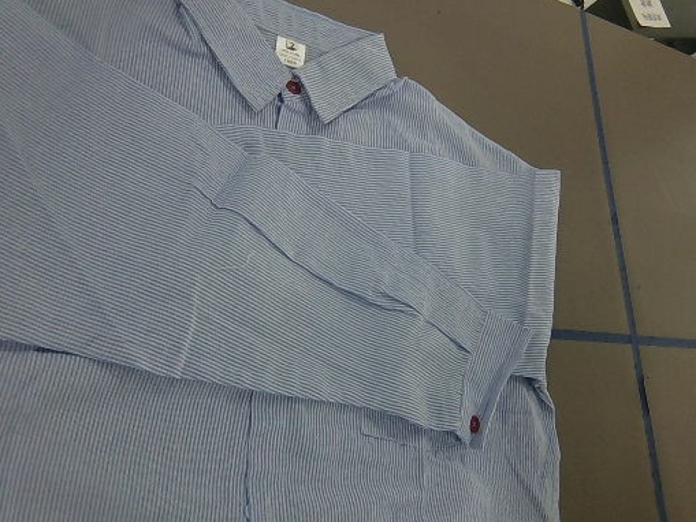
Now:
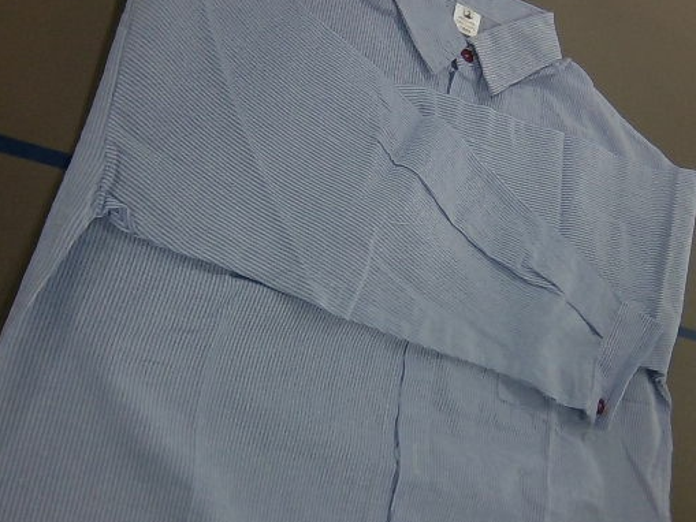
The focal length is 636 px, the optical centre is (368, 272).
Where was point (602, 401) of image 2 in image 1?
[475, 418]
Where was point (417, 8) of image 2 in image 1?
[232, 47]
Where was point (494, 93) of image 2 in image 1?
[326, 121]
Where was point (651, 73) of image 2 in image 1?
[499, 80]
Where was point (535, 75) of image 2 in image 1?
[370, 98]
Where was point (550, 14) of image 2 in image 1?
[380, 35]
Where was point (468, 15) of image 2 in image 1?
[291, 47]
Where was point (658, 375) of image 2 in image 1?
[535, 381]
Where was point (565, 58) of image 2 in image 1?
[401, 76]
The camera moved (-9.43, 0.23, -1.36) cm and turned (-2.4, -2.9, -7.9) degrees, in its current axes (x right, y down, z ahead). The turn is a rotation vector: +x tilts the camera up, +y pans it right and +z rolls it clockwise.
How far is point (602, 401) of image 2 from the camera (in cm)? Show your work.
Match in image 1: (475, 418)
Lens distortion: small
Without the rotation = (475, 418) rotated by (2.4, 2.9, 7.9) degrees = (488, 407)
Shift in x = 488 - 602 = -114 px
Pixels from centre = 488 - 368 = 120 px
Depth = (focal length * move right - pixels from centre * move ahead) / shift = (636 * (-9.43) - 120 * (-1.36)) / (-114) = (-5997.48 - (-163.2)) / (-114) = -5834.28 / (-114) = 51.2 cm
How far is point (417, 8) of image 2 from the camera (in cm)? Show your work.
Match in image 1: (232, 47)
Lens distortion: small
Without the rotation = (232, 47) rotated by (2.4, 2.9, 7.9) degrees = (297, 4)
Shift in x = 297 - 417 = -120 px
Pixels from centre = 297 - 368 = -71 px
Depth = (focal length * move right - pixels from centre * move ahead) / shift = (636 * (-9.43) - (-71) * (-1.36)) / (-120) = (-5997.48 - 96.56) / (-120) = -6094.04 / (-120) = 50.8 cm
